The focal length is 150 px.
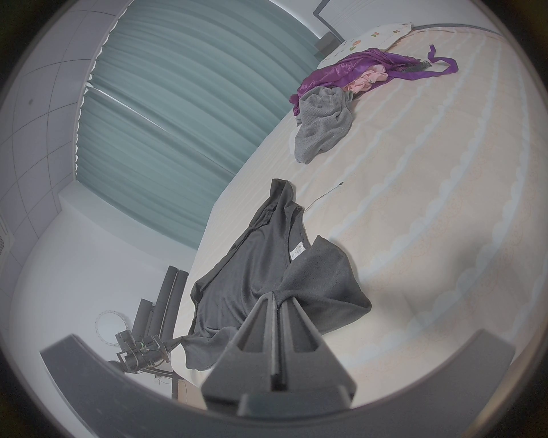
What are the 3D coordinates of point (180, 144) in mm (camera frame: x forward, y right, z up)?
(1379, -1033, 824)

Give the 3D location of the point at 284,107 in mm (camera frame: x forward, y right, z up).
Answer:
(1267, 116, 1121)

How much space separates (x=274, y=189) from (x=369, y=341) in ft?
1.178

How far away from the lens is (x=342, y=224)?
20.5cm

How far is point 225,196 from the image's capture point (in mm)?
1181

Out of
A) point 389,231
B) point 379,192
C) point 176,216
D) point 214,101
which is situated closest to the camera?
point 389,231

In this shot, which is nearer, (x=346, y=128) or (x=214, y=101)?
(x=346, y=128)

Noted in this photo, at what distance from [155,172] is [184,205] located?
0.611 meters

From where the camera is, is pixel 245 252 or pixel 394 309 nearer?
pixel 394 309

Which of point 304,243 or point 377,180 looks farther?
point 304,243

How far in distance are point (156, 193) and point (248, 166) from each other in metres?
1.614

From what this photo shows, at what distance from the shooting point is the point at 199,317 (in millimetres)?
411

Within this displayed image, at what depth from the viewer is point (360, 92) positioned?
0.319 meters

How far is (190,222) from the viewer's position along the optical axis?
2.148 metres

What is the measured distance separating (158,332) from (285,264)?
2.232 metres

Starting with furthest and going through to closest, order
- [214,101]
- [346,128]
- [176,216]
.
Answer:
1. [176,216]
2. [214,101]
3. [346,128]

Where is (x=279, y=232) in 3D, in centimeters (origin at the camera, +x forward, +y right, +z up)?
(30.9, 1.3, -2.9)

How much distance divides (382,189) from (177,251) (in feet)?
9.114

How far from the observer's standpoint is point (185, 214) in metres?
2.025

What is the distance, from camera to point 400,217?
0.141 meters

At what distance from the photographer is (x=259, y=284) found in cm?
27.4

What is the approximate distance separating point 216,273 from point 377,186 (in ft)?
1.729

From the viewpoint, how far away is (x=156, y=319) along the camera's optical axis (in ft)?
4.427
